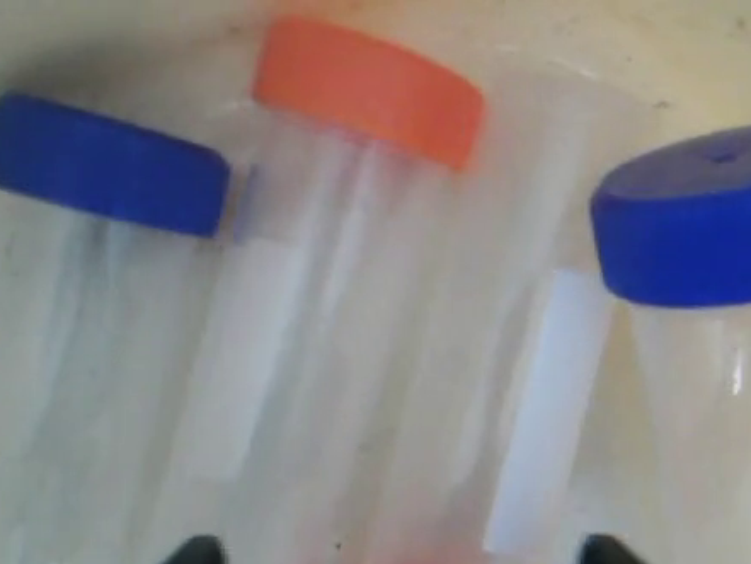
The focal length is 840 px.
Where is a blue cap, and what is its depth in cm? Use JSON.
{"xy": [60, 154], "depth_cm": 11.2}
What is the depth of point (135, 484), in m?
0.14
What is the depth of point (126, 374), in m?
0.14
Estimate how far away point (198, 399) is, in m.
0.14
